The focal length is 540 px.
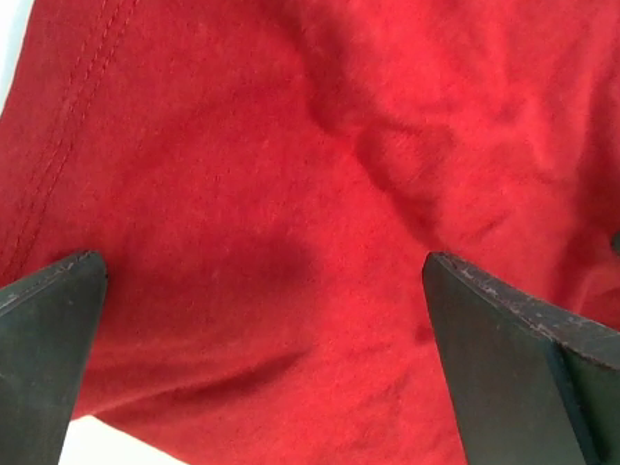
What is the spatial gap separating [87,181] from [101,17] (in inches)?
1.78

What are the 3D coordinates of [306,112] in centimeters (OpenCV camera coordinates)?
(-0.1, -3.9, 17.5)

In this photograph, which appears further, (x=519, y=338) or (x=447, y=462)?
(x=447, y=462)

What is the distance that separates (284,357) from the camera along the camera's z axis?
0.627 feet

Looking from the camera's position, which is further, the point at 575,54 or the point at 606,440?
the point at 575,54

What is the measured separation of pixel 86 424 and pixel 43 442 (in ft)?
0.231

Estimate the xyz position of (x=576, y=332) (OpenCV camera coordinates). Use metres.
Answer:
(0.043, 0.016, 0.090)

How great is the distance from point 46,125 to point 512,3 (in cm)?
17.1

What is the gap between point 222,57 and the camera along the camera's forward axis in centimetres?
15.8

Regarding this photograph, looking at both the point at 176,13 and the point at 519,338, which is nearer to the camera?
the point at 519,338

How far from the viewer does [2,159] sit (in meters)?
0.143

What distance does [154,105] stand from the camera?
0.151 meters

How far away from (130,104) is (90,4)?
1.11 inches

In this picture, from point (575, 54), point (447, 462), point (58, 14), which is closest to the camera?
point (58, 14)

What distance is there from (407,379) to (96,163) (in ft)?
0.480

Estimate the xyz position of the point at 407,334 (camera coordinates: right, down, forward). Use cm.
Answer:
(3.7, 3.9, 21.4)

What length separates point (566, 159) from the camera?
234mm

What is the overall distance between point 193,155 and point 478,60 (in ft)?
0.368

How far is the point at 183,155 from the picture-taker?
0.160 metres

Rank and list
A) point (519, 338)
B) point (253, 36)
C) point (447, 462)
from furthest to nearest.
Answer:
point (447, 462), point (253, 36), point (519, 338)

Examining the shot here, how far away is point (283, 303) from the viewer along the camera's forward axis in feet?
0.591

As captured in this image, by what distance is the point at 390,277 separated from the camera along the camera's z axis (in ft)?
0.664

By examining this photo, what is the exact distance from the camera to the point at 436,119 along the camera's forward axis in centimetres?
18.9
